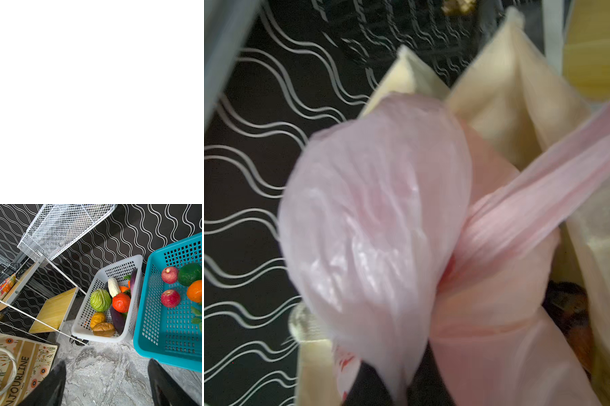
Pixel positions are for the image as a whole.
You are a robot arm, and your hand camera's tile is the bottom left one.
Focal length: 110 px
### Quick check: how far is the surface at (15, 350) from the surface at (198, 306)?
0.720 metres

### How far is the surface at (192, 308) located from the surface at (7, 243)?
0.888 metres

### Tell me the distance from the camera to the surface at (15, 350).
0.529 metres

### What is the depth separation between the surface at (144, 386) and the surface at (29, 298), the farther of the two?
0.518 metres

